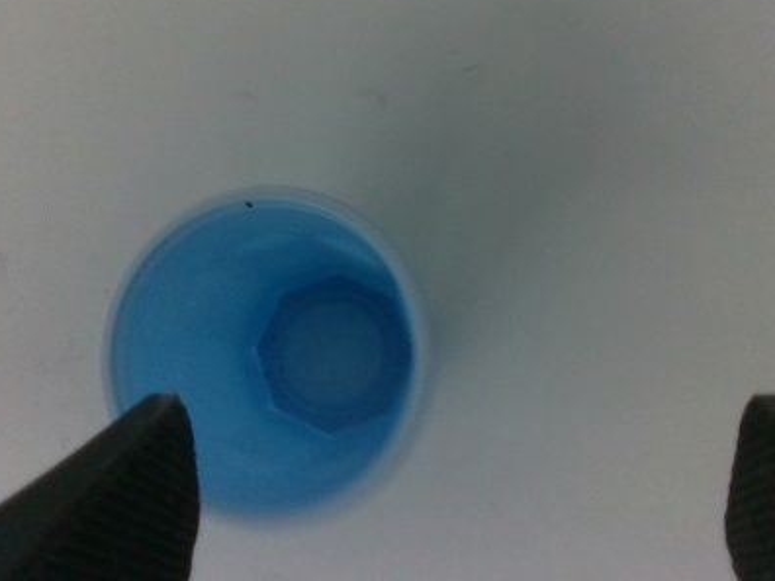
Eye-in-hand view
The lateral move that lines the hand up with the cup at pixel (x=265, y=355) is 5 cm left.
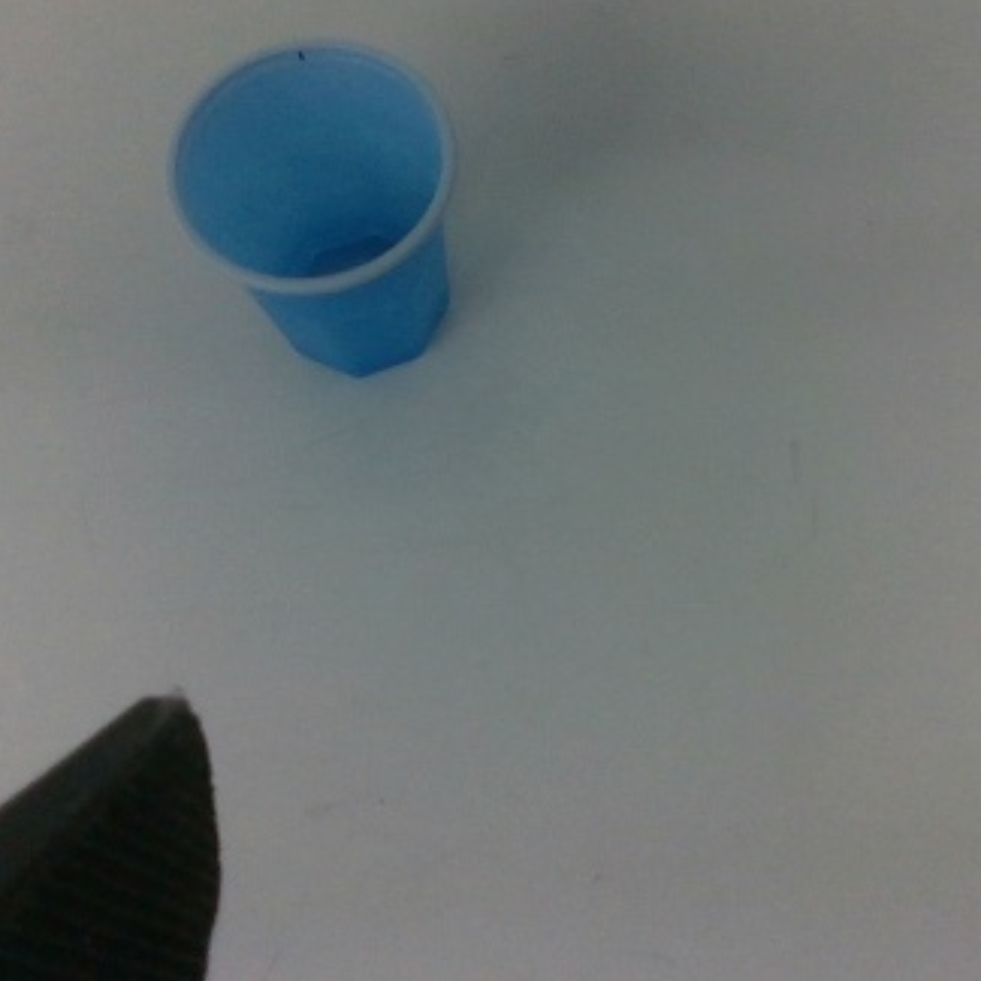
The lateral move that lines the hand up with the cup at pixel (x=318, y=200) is 8 cm left.
